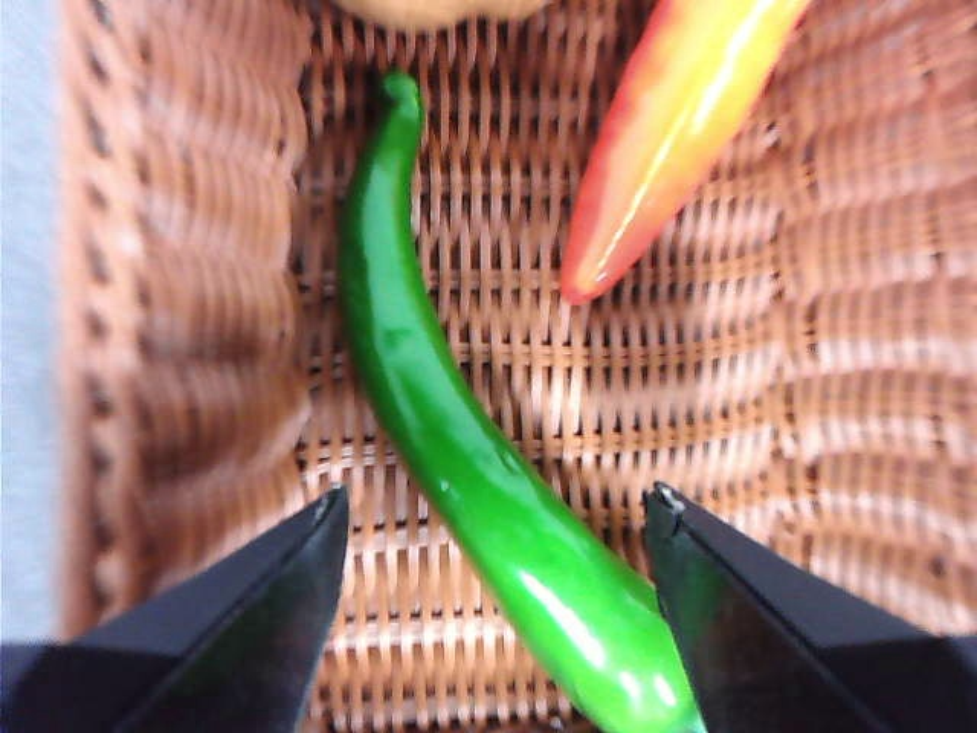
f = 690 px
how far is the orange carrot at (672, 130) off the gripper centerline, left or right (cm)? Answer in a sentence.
That's 4 cm right.
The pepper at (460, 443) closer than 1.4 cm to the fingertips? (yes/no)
no
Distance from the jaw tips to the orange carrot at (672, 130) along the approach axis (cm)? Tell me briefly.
6 cm from the fingertips.
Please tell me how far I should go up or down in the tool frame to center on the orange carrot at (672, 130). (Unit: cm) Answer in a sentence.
That's 7 cm up, gripper frame.
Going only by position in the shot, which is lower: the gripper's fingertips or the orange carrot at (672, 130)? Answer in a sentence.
In the shot, the gripper's fingertips appear lower than the orange carrot at (672, 130).
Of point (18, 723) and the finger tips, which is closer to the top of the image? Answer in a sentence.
The finger tips are closer to the top edge than point (18, 723).
